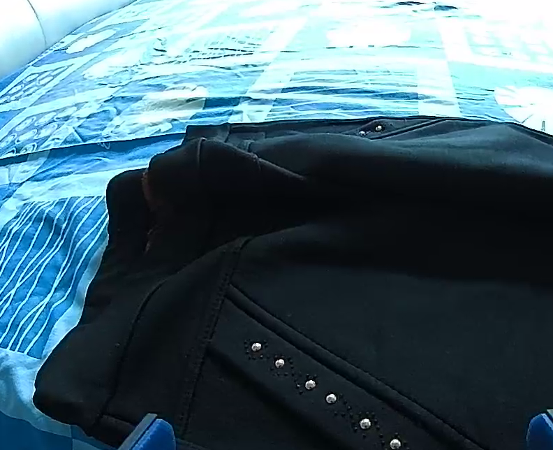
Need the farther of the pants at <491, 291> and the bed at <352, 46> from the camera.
the bed
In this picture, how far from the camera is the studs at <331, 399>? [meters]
0.173 m
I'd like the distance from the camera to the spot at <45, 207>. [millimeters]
368 mm
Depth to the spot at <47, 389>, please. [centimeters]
19.4 cm
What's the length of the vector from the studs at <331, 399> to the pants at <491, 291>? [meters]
0.104 m
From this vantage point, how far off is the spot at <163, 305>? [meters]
0.220 m
